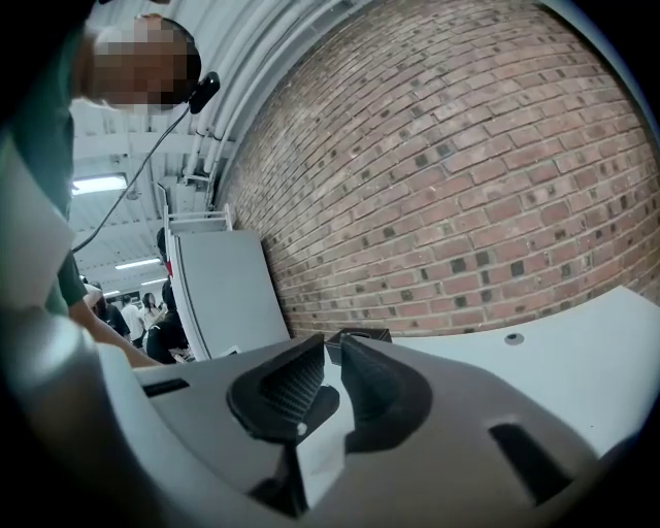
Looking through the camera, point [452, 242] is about 40 centimetres away.
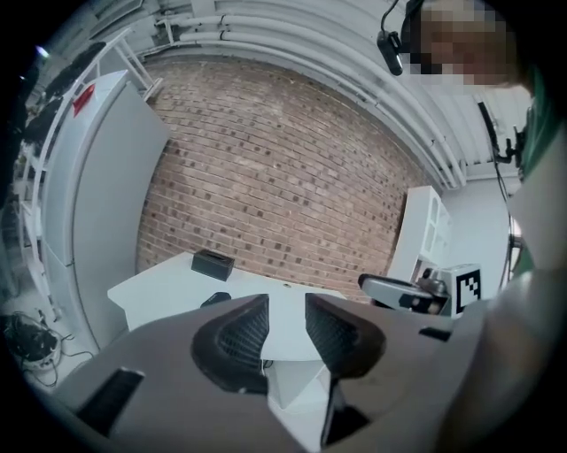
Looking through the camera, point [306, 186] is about 91 centimetres away.
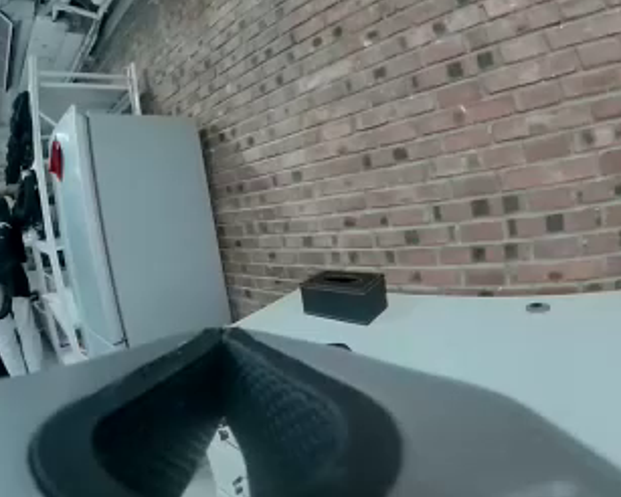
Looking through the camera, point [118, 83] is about 143 centimetres away.
